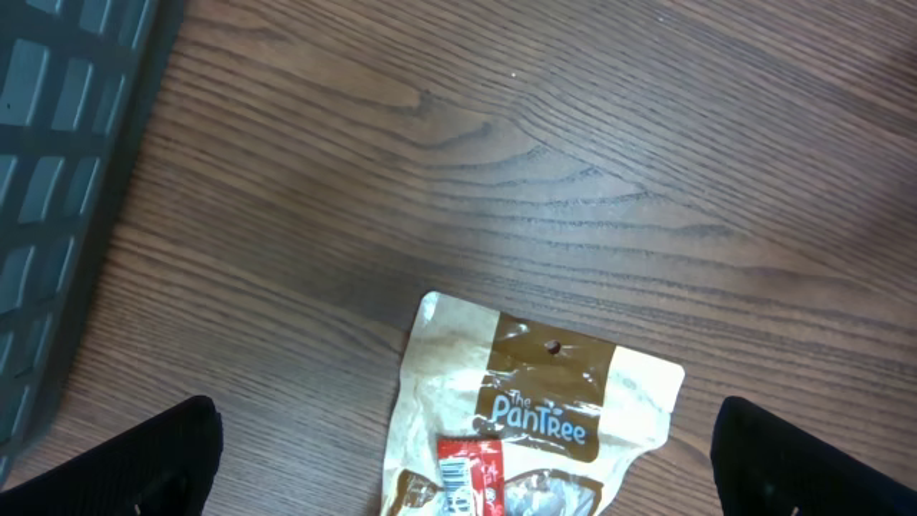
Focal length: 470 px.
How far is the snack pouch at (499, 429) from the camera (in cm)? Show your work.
Actual size ~ 13.5 cm
Endpoints: (397, 400), (627, 466)
Size in the image = sqrt((627 - 397)**2 + (466 - 400)**2) = 239 px
Depth = focal length * actual size / size in the image = 470 * 13.5 / 239 = 26.5 cm
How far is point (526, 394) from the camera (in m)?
0.249
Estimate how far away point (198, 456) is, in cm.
7.9
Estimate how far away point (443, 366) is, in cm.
24.8
